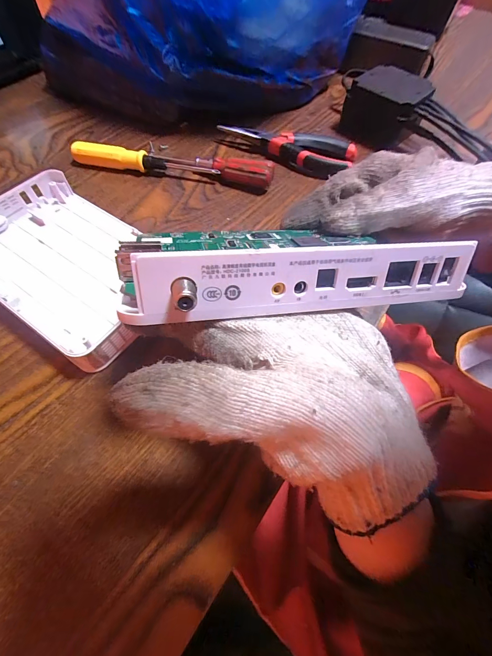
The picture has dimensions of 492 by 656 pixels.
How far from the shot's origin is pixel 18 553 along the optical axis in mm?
160

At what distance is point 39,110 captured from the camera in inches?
14.69

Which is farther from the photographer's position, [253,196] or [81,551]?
[253,196]

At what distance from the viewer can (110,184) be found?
31.4cm

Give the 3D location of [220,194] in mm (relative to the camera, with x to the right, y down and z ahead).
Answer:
(-27, -139, 313)

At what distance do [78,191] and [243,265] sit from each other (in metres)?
0.279

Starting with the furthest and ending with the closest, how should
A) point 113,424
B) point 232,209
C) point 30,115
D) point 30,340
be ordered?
1. point 30,115
2. point 232,209
3. point 30,340
4. point 113,424

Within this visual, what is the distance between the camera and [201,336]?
0.443 feet

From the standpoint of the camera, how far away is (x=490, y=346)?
21.1 cm

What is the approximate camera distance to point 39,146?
0.340 meters

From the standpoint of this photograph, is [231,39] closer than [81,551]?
No

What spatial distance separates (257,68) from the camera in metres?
0.337

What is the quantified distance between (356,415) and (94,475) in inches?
6.29

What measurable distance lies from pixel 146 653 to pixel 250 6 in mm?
477

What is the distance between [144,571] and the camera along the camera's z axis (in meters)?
0.158

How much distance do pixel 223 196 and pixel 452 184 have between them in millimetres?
200

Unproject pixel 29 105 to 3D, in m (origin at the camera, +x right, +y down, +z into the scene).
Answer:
(-0.273, -0.281, 0.377)

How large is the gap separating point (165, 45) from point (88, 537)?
0.426 meters

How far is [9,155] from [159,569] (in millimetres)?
421

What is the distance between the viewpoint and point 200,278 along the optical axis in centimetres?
11.9

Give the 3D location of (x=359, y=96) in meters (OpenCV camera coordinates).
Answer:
(0.127, -0.259, 0.335)

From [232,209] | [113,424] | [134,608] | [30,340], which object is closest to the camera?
[134,608]
